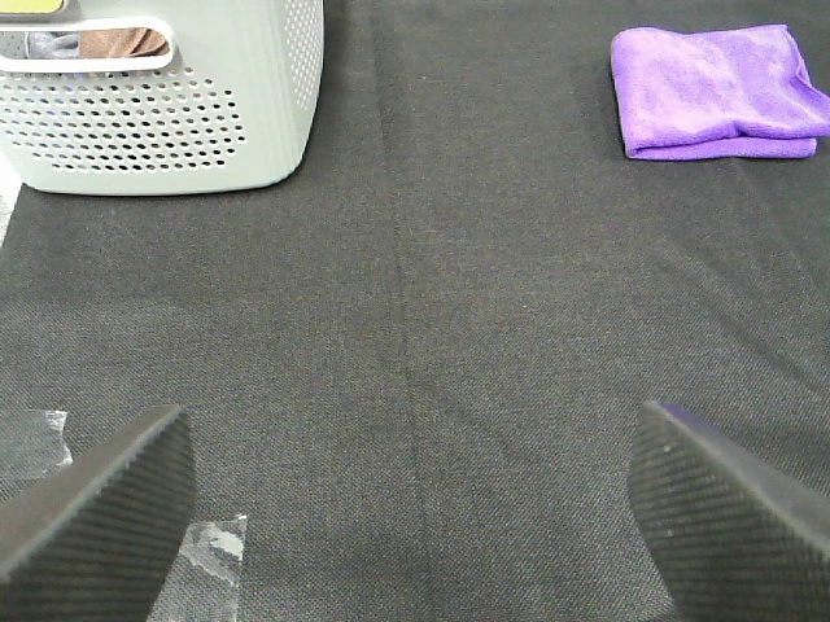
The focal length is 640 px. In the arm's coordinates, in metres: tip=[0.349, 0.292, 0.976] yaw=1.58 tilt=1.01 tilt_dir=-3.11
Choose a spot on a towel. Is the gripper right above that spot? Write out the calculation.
Towel: pixel (721, 93)
Going straight down, the gripper lands at: (415, 621)
Gap right in the picture ≈ 0.221 m
Gap up in the picture ≈ 0.345 m
Picture right, in the arm's axes = (cos(yaw), sin(yaw)) = (cos(1.58), sin(1.58)) = (-0.009, 1.000)
Picture up, in the arm's axes = (-sin(yaw), cos(yaw)) = (-1.000, -0.009)
Move = gap right · picture right + gap up · picture up = 0.221 · (-0.009, 1.000) + 0.345 · (-1.000, -0.009) = (-0.347, 0.218) m
New position = tip + move = (0.349, 0.292) + (-0.347, 0.218) = (0.002, 0.510) m
Distance to move = √((-0.347)² + 0.218²) = 0.410 m
Lined up (within 0.02 m)? 0.410 ≥ 0.02, so no
